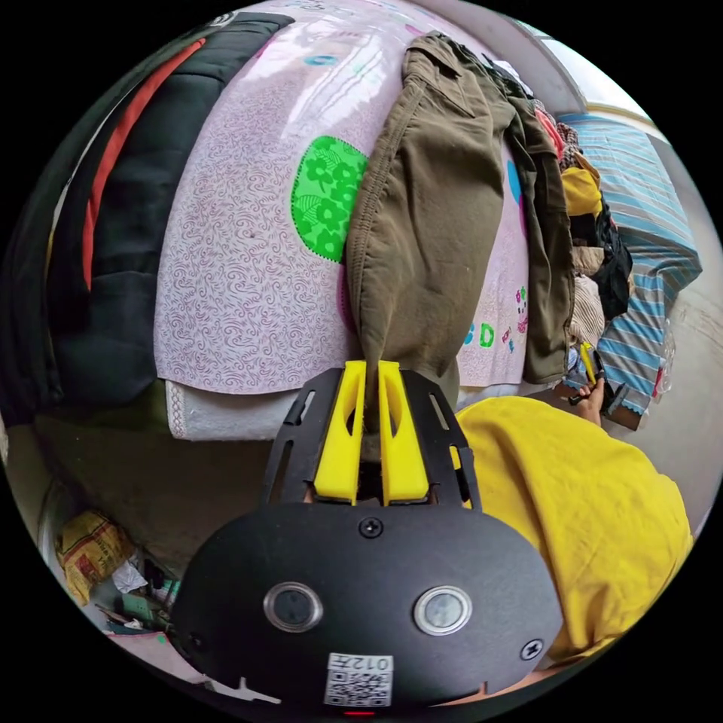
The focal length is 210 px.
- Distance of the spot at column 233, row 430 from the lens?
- About 0.178 m.
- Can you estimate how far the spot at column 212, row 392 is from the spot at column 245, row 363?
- About 0.047 m.
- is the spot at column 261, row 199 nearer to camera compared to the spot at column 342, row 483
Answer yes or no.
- No.
